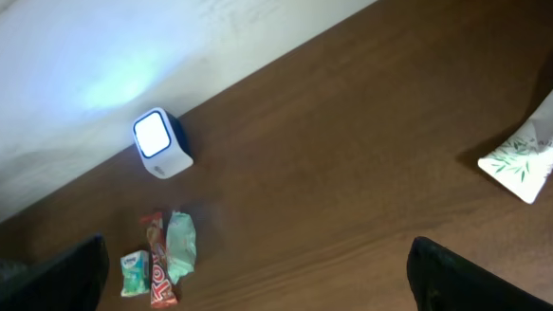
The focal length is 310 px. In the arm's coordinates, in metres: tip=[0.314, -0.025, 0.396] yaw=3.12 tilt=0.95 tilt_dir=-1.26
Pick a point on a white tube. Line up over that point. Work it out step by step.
White tube: pixel (519, 164)
Going straight down, the gripper lands at: (377, 280)
Offset right in the image ~ 0.193 m
Offset up in the image ~ 0.133 m
Image right, in the arm's axes = (cos(yaw), sin(yaw)) = (cos(3.12), sin(3.12)) = (-1.000, 0.022)
Image up, in the arm's axes = (-sin(yaw), cos(yaw)) = (-0.022, -1.000)
Move = offset right * image right + offset up * image up = 0.193 * (-1.000, 0.022) + 0.133 * (-0.022, -1.000) = (-0.196, -0.129) m
Target = tip + move = (0.314, -0.025) + (-0.196, -0.129) = (0.118, -0.154) m
Distance to move = sqrt((-0.196)**2 + (-0.129)**2) = 0.235 m
Lined up already (within 0.02 m)? 0.235 >= 0.02, so no
